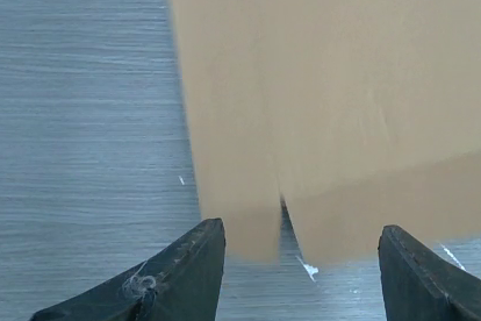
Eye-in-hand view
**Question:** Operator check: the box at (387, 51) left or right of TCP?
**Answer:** right

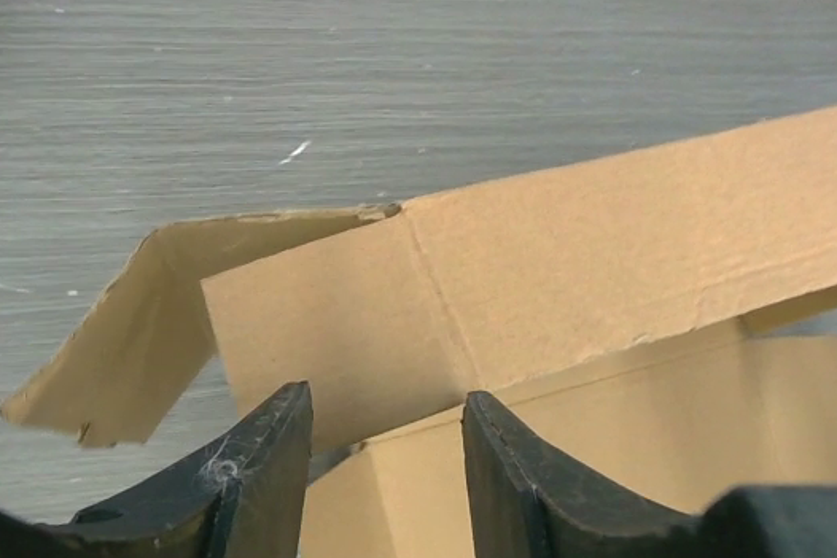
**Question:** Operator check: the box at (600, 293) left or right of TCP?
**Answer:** right

